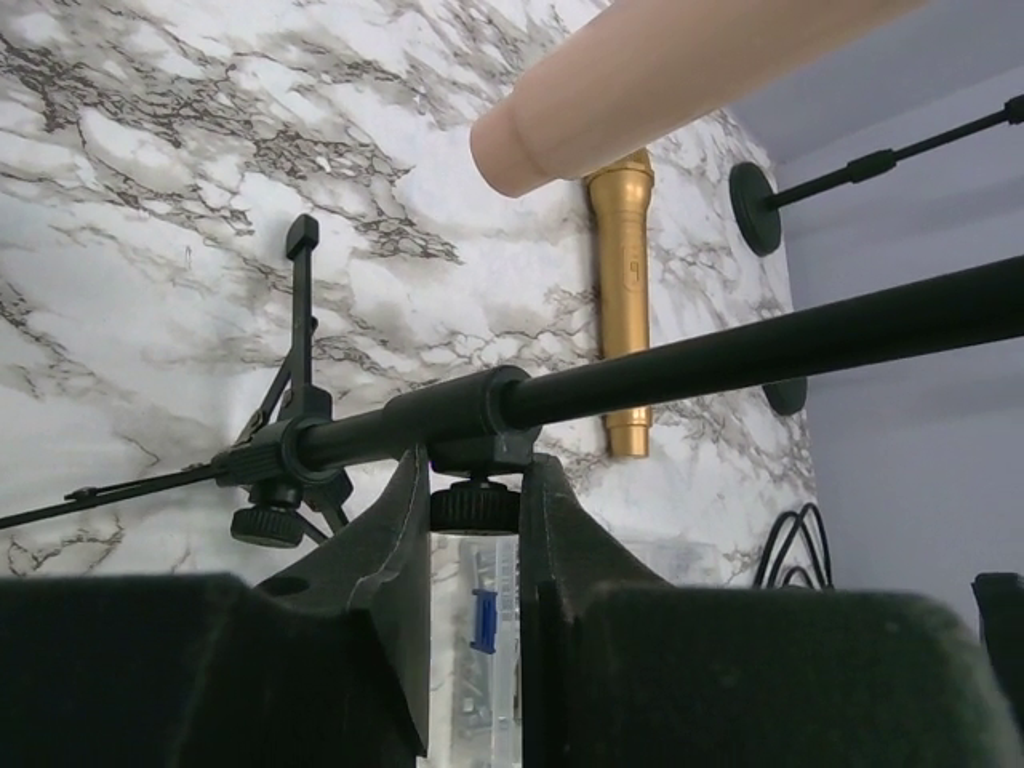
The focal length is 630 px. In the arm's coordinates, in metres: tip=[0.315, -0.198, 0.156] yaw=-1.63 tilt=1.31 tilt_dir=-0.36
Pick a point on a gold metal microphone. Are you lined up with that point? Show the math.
Gold metal microphone: pixel (620, 188)
Going straight down, the gripper lands at: (306, 500)
Offset right in the picture ≈ 0.224 m
Offset up in the picture ≈ 0.242 m
Picture right, in the arm's axes = (cos(yaw), sin(yaw)) = (cos(-1.63), sin(-1.63)) = (-0.059, -0.998)
Picture up, in the arm's axes = (-sin(yaw), cos(yaw)) = (0.998, -0.059)
Move = offset right × picture right + offset up × picture up = 0.224 × (-0.059, -0.998) + 0.242 × (0.998, -0.059) = (0.228, -0.238) m
Target = tip + move = (0.315, -0.198) + (0.228, -0.238) = (0.543, -0.436) m
Length of the move = √(0.228² + (-0.238)²) = 0.330 m
Lined up (within 0.02 m)? 0.330 ≥ 0.02, so no
